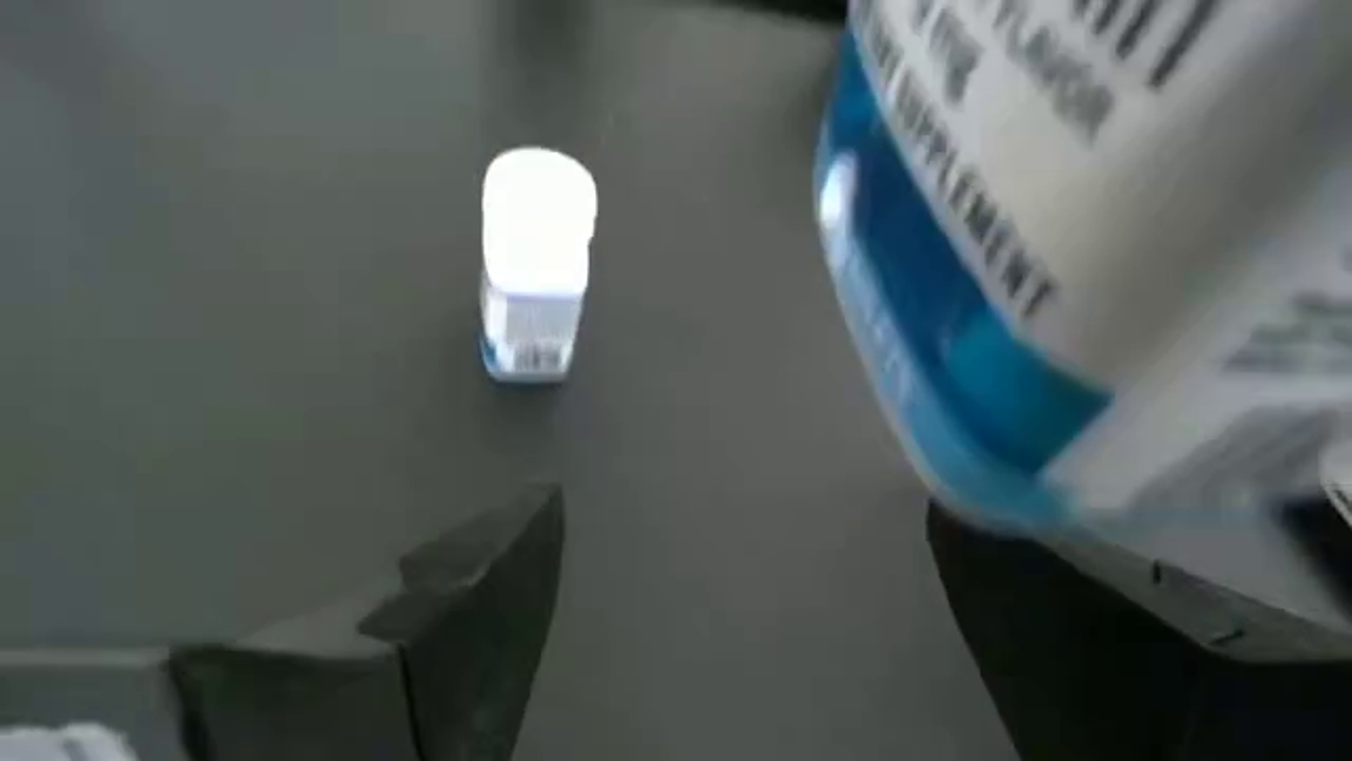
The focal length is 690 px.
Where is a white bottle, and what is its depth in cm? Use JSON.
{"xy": [537, 180], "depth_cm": 24.3}
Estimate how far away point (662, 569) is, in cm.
26.4
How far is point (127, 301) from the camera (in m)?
0.270
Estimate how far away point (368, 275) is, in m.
0.306
